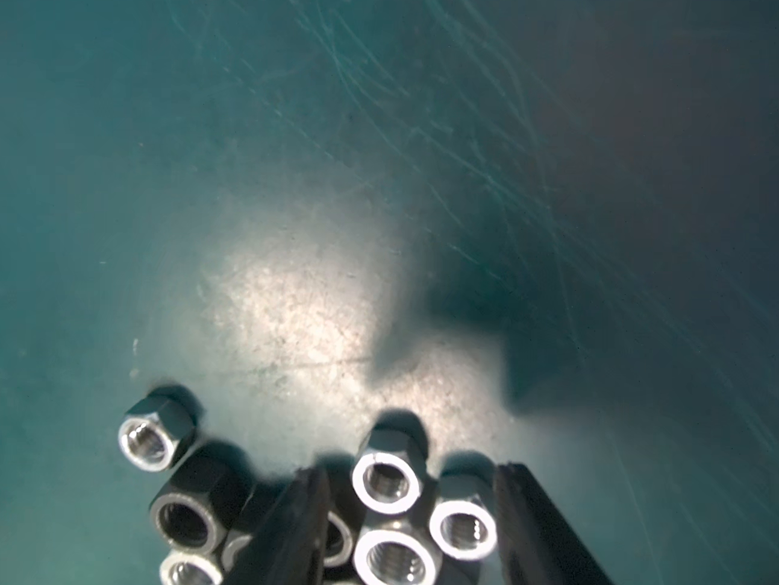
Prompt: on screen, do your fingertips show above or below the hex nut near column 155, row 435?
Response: below

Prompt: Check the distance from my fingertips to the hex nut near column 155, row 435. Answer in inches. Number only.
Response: 3.3

